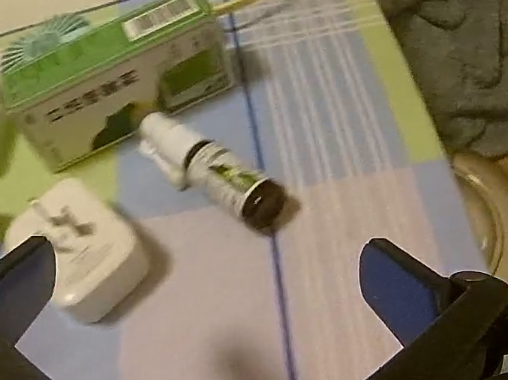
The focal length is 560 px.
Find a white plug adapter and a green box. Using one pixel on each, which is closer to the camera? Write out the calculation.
White plug adapter: at (88, 256), depth ≈ 23.9 cm
Green box: at (122, 80), depth ≈ 28.4 cm
Comparison: 23.9 < 28.4
Closer: white plug adapter
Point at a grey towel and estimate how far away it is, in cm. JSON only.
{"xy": [472, 19], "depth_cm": 64.9}
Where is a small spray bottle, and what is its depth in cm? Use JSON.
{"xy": [213, 174], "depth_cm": 26.0}
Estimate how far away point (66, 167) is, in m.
0.31
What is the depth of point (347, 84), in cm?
30.6
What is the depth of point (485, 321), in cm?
7.4
